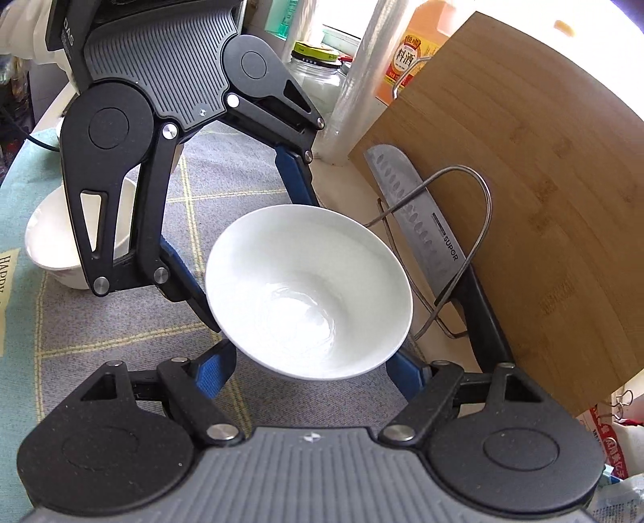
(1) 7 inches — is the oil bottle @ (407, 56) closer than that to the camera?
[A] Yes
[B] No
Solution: [B]
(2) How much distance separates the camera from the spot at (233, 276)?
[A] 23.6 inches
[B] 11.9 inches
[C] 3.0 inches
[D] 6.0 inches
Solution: [D]
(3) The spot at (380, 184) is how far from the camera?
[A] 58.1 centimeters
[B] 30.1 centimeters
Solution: [B]
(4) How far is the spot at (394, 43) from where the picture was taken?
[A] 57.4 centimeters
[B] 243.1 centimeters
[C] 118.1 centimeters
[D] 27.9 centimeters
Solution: [D]
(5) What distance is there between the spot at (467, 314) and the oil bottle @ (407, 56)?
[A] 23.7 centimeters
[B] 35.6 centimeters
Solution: [B]
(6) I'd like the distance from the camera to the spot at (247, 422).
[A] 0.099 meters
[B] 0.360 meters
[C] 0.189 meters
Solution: [C]
